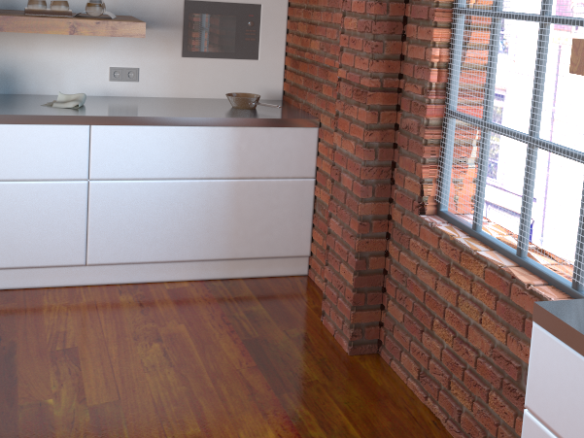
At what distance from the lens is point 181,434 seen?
3.08 metres

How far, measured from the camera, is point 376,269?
3.71m

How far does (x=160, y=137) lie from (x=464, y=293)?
6.19ft

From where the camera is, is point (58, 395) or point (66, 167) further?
point (66, 167)

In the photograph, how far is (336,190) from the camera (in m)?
3.87

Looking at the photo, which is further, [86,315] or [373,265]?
[86,315]

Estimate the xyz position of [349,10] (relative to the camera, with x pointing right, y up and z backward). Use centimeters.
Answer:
(25, 91, -365)

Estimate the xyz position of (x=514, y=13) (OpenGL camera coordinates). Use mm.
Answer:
(746, 686, -2780)

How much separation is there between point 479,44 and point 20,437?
2060 millimetres

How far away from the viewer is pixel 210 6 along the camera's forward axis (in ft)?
16.0

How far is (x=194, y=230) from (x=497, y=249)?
1.93m

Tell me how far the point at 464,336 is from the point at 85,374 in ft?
4.88

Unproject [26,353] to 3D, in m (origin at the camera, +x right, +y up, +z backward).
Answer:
(-1.08, -0.54, -3.64)

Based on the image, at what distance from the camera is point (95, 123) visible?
4172mm

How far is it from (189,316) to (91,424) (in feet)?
3.41

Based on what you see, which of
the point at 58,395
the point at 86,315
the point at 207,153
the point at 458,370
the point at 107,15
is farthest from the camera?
the point at 107,15

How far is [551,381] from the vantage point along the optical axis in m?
1.95

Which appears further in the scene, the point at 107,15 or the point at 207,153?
the point at 107,15

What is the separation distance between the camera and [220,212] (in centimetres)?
448

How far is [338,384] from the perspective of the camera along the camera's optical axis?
351cm

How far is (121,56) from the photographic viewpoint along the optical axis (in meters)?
4.81

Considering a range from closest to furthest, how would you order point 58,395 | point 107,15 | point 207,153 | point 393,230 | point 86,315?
point 58,395 < point 393,230 < point 86,315 < point 207,153 < point 107,15

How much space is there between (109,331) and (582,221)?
223cm
